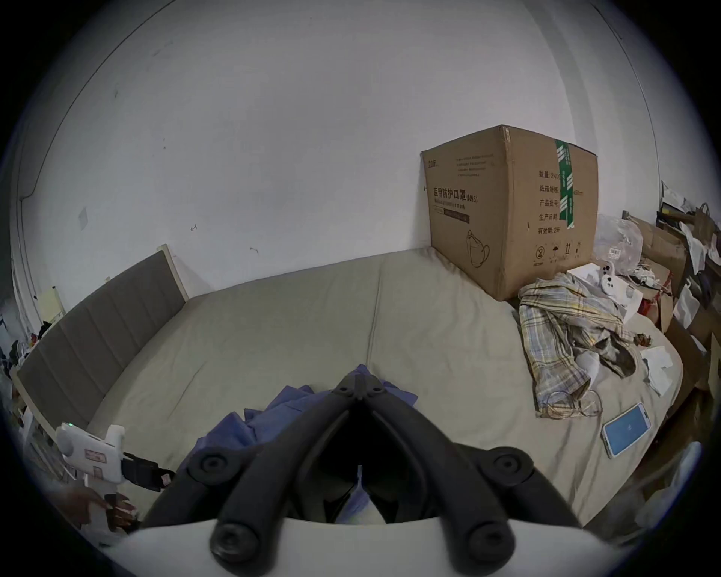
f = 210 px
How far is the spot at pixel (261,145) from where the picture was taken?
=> around 79.3 centimeters
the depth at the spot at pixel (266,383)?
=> around 42.7 centimeters
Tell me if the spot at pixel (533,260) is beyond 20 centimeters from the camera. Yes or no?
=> yes
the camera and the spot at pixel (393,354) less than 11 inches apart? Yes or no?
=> no
